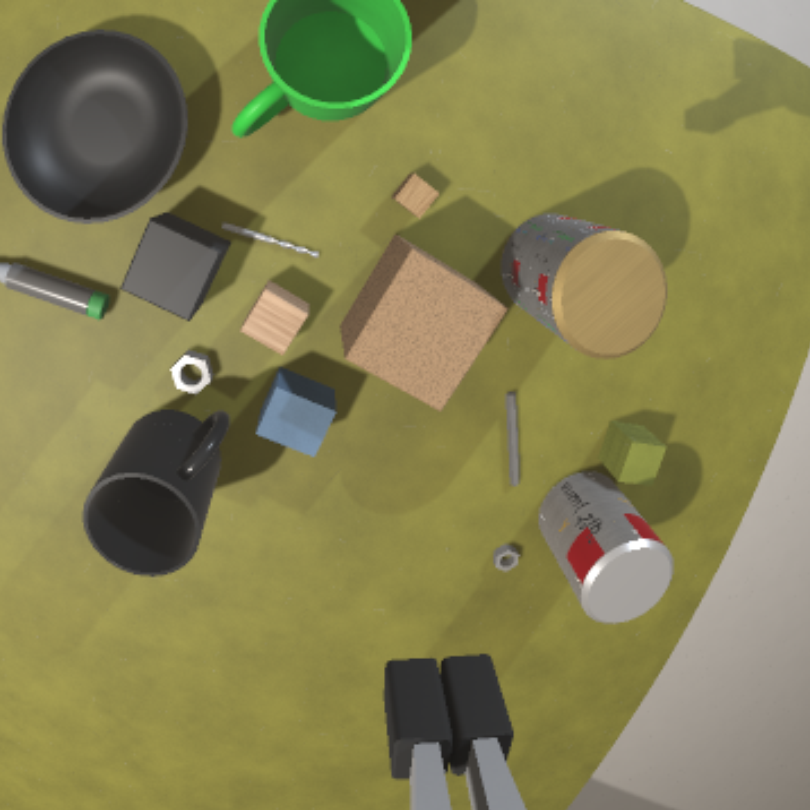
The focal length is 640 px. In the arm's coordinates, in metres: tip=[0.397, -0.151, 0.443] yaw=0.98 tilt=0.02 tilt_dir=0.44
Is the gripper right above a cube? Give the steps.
Cube: at (274, 317)
Going straight down, the gripper lands at: (347, 295)
Offset right in the image ≈ -0.049 m
Offset up in the image ≈ -0.006 m
Image right, in the arm's axes = (cos(yaw), sin(yaw)) = (cos(0.98), sin(0.98)) = (0.557, 0.830)
Image up, in the arm's axes = (-sin(yaw), cos(yaw)) = (-0.830, 0.557)
Move = offset right × image right + offset up × image up = -0.049 × (0.557, 0.830) + (-0.006) × (-0.830, 0.557) = (-0.022, -0.044) m
Target = tip + move = (0.397, -0.151) + (-0.022, -0.044) = (0.375, -0.195) m
Distance to move = √((-0.022)² + (-0.044)²) = 0.049 m
Lined up (within 0.02 m)? 0.049 ≥ 0.02, so no
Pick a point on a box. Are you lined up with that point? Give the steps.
Box: at (419, 324)
Going straight down, the gripper lands at: (347, 295)
Offset right in the image ≈ 0.038 m
Offset up in the image ≈ -0.001 m
Image right, in the arm's axes = (cos(yaw), sin(yaw)) = (cos(0.98), sin(0.98)) = (0.557, 0.830)
Image up, in the arm's axes = (-sin(yaw), cos(yaw)) = (-0.830, 0.557)
Move = offset right × image right + offset up × image up = 0.038 × (0.557, 0.830) + (-0.001) × (-0.830, 0.557) = (0.022, 0.031) m
Target = tip + move = (0.397, -0.151) + (0.022, 0.031) = (0.419, -0.120) m
Distance to move = √(0.022² + 0.031²) = 0.038 m
Lined up (within 0.02 m)? 0.038 ≥ 0.02, so no
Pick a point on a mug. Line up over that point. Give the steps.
Mug: at (326, 57)
Going straight down, the gripper lands at: (347, 295)
Offset right in the image ≈ -0.010 m
Offset up in the image ≈ 0.163 m
Image right, in the arm's axes = (cos(yaw), sin(yaw)) = (cos(0.98), sin(0.98)) = (0.557, 0.830)
Image up, in the arm's axes = (-sin(yaw), cos(yaw)) = (-0.830, 0.557)
Move = offset right × image right + offset up × image up = -0.010 × (0.557, 0.830) + 0.163 × (-0.830, 0.557) = (-0.141, 0.082) m
Target = tip + move = (0.397, -0.151) + (-0.141, 0.082) = (0.256, -0.069) m
Distance to move = √((-0.141)² + 0.082²) = 0.163 m
Lined up to begin with (within 0.02 m)? 0.163 ≥ 0.02, so no
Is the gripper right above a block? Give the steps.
Block: at (297, 412)
Going straight down, the gripper lands at: (347, 295)
Offset right in the image ≈ -0.035 m
Offset up in the image ≈ -0.068 m
Image right, in the arm's axes = (cos(yaw), sin(yaw)) = (cos(0.98), sin(0.98)) = (0.557, 0.830)
Image up, in the arm's axes = (-sin(yaw), cos(yaw)) = (-0.830, 0.557)
Move = offset right × image right + offset up × image up = -0.035 × (0.557, 0.830) + (-0.068) × (-0.830, 0.557) = (0.037, -0.067) m
Target = tip + move = (0.397, -0.151) + (0.037, -0.067) = (0.434, -0.218) m
Distance to move = √(0.037² + (-0.067)²) = 0.077 m
Lined up (within 0.02 m)? 0.077 ≥ 0.02, so no
